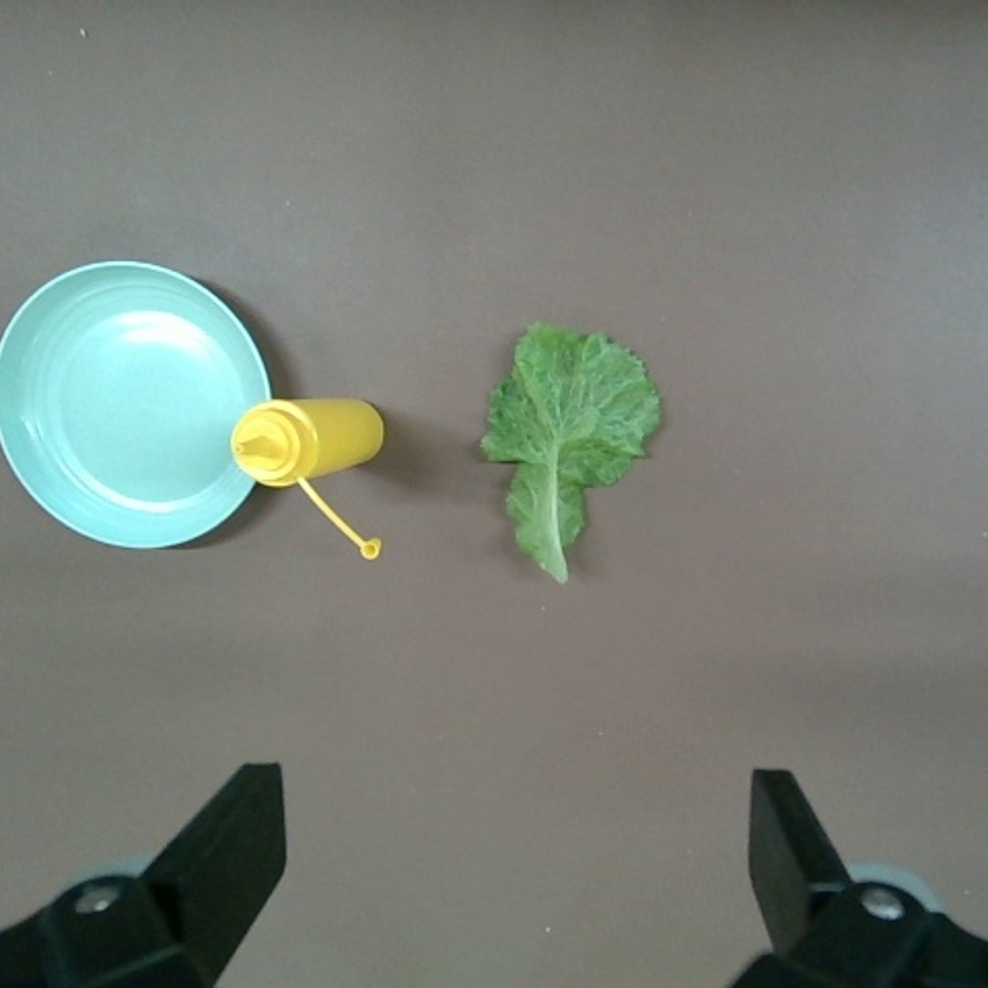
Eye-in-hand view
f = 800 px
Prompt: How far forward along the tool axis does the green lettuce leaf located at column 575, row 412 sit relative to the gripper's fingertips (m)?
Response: approximately 0.39 metres

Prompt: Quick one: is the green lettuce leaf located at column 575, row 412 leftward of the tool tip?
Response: no

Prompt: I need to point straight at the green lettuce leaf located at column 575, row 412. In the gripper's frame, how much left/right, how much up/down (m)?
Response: right: 0.01 metres, up: 0.07 metres

